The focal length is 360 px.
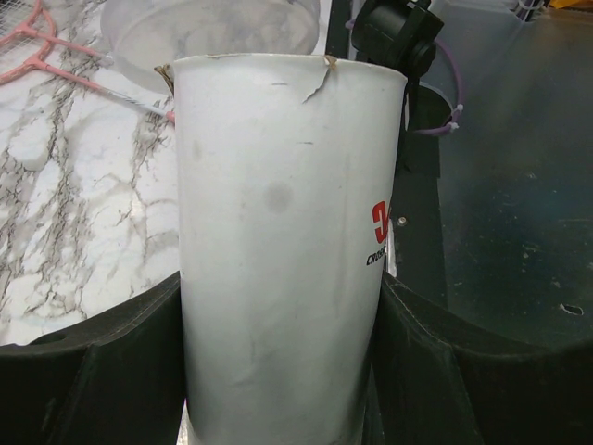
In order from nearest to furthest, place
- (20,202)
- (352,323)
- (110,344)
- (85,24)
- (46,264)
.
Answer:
(110,344), (352,323), (46,264), (20,202), (85,24)

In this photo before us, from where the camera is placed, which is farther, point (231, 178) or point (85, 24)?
point (85, 24)

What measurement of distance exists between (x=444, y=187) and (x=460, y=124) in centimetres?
11.4

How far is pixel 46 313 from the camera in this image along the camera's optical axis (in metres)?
0.338

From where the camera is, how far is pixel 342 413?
4.01 inches

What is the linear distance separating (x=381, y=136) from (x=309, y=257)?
3.3 centimetres

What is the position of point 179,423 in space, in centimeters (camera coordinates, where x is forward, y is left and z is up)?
(11.4, 3.8, -6.2)

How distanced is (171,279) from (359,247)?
70 millimetres

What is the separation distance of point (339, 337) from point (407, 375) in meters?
0.018

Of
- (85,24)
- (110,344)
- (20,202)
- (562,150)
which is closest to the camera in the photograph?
(110,344)

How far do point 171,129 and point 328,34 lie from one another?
29.5 cm

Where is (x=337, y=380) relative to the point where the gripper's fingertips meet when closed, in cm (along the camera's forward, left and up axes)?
(-5.2, -1.7, -2.2)

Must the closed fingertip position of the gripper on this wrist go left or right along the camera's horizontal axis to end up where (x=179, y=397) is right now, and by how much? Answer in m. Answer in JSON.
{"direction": "left", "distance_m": 0.032}

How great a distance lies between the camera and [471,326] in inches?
3.33

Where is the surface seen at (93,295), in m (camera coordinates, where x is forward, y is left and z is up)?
(0.350, 0.200, -0.066)

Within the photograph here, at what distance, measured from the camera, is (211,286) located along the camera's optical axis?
0.089 meters

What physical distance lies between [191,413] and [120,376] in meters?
0.041

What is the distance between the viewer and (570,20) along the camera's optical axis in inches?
24.72

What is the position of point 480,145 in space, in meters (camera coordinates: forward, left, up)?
(0.477, -0.240, 0.108)

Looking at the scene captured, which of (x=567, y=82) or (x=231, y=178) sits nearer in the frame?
(x=231, y=178)

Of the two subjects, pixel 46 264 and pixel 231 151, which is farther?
pixel 46 264

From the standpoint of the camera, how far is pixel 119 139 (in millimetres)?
438

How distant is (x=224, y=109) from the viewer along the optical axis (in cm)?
7.7

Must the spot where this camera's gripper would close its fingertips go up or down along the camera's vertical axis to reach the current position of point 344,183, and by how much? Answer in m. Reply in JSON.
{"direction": "up", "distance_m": 0.029}

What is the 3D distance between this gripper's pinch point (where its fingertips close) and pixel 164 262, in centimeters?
25.8

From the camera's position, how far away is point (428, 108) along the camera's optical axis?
1.646 feet

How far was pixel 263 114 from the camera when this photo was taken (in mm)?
74
